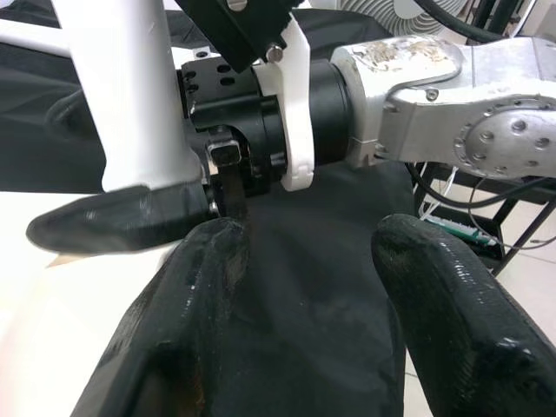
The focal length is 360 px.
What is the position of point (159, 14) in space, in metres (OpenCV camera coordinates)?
(-0.043, -0.069, 0.125)

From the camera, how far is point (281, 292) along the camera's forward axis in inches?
8.21

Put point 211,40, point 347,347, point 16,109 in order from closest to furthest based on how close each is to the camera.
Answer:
1. point 211,40
2. point 347,347
3. point 16,109

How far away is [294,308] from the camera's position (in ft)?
0.662

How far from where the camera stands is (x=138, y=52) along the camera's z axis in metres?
0.125

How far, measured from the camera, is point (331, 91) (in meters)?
0.151

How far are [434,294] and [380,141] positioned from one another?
4.14 inches

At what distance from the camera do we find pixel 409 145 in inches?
6.29

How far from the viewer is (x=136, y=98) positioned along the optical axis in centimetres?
13.2

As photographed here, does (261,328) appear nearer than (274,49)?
No

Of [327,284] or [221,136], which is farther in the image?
[327,284]

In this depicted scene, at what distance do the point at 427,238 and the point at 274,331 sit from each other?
0.445 ft

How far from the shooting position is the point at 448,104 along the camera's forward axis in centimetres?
14.5

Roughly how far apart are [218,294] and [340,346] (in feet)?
0.450

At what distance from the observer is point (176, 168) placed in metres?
0.151

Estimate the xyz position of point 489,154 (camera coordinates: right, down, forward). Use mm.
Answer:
(95, -24, 158)

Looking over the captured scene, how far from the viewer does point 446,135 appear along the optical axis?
15.6 cm

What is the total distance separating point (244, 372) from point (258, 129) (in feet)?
0.393

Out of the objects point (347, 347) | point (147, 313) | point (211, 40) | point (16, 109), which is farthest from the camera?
point (16, 109)

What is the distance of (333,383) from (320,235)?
3.64 inches

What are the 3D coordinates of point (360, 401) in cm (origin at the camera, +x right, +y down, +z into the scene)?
(3.9, 9.4, 16.9)

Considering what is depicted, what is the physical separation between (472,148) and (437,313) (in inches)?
4.62

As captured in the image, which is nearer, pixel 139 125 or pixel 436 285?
pixel 436 285
